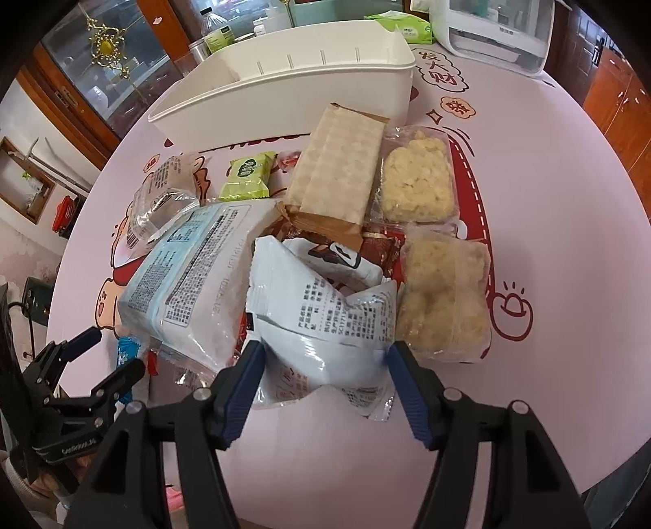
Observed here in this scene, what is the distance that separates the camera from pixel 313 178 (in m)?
0.163

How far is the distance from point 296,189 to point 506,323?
0.182m

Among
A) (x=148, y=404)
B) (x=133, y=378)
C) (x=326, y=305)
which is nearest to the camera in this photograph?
(x=326, y=305)

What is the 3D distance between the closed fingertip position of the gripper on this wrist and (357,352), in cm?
3.0

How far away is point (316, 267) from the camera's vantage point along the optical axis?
16.5 cm

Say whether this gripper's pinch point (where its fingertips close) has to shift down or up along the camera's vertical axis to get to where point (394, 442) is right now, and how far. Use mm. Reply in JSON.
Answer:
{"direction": "down", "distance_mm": 73}

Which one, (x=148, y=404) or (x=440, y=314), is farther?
(x=148, y=404)

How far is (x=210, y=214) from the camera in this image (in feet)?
0.618

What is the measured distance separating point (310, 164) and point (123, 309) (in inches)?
7.33

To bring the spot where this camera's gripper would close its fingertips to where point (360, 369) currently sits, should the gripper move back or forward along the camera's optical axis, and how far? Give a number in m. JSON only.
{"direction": "back", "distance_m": 0.025}

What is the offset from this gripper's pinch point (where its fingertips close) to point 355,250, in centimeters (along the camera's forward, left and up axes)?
(3.5, -1.9, 5.7)

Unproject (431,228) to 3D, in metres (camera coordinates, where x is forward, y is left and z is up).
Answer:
(0.176, -0.081, 0.039)

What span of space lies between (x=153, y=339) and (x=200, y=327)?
56 millimetres

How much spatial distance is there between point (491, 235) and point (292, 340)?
17.9 cm

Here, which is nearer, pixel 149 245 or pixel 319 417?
pixel 319 417

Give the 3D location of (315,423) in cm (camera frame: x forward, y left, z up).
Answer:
(15.1, 0.7, -9.9)

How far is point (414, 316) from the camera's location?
0.139 meters

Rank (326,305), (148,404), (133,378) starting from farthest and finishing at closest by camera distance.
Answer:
(148,404), (133,378), (326,305)

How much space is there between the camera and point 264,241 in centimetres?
12.4

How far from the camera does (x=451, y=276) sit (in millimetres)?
139

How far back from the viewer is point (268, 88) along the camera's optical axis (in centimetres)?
17.8

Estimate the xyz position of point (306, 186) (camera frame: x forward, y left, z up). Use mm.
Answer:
(162, 14, 64)

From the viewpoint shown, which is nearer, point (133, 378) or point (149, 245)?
point (133, 378)

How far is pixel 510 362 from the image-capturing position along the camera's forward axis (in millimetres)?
139

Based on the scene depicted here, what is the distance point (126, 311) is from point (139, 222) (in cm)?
9.4

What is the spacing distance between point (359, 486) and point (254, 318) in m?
0.140

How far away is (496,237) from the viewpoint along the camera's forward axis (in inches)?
6.74
